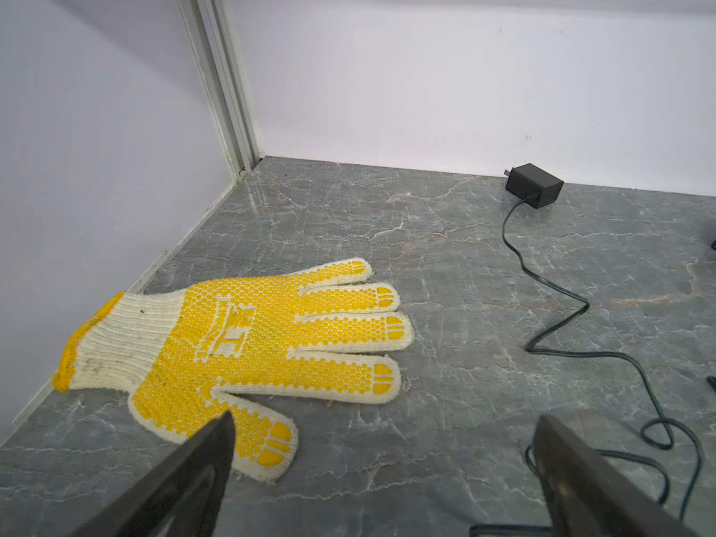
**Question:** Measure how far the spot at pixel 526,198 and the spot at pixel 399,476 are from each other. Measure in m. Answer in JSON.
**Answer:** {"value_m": 0.307}

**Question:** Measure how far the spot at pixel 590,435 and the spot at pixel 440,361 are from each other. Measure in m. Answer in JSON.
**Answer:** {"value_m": 0.096}

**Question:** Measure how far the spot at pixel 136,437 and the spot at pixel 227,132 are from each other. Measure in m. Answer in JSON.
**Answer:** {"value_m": 0.366}

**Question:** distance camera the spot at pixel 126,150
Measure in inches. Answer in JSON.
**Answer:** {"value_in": 12.1}

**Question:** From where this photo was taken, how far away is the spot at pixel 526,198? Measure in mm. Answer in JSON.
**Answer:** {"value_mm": 341}

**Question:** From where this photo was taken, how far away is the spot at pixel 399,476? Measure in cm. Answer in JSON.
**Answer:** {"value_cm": 16.9}

